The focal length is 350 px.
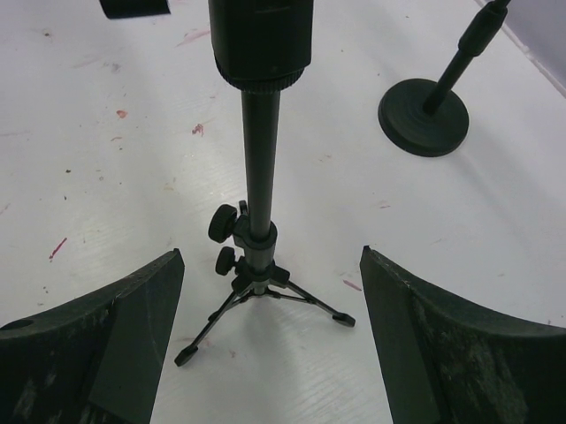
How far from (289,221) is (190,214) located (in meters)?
0.103

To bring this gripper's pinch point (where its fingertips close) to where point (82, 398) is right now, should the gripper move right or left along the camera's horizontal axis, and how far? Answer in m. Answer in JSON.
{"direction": "left", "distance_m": 0.038}

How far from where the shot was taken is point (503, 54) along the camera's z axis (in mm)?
487

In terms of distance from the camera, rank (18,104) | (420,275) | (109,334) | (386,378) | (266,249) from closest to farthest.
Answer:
(109,334) → (386,378) → (266,249) → (420,275) → (18,104)

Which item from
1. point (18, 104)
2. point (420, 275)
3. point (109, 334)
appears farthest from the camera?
point (18, 104)

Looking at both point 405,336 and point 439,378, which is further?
point 405,336

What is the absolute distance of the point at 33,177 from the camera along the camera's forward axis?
1.193 feet

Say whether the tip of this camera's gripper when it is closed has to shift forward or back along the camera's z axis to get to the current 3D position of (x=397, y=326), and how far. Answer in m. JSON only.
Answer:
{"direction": "back", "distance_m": 0.045}

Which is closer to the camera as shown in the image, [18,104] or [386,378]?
[386,378]

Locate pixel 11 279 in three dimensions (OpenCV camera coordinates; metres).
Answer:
(-0.256, 0.062, 0.322)

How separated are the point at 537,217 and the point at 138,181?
1.456 ft

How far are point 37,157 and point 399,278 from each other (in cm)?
41.2

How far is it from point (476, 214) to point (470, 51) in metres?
0.169

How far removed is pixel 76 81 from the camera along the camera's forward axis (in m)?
0.416

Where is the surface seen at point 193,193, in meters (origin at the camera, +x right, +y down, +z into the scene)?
(-0.098, -0.021, 0.369)

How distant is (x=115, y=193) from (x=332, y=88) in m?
0.285

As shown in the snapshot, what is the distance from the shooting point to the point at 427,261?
0.358m

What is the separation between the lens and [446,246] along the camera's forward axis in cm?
36.5

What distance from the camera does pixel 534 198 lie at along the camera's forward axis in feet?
1.303

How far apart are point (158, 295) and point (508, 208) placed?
0.403m

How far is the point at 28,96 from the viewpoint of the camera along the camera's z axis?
0.403 meters

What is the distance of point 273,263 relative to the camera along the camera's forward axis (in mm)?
237

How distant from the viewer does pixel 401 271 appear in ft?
0.382

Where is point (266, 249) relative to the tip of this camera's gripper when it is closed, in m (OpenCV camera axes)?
(-0.004, -0.001, 0.036)

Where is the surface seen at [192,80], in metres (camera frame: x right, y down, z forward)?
(-0.115, -0.165, 0.429)

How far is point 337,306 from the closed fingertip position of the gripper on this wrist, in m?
0.205

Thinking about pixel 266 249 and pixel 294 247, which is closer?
pixel 266 249
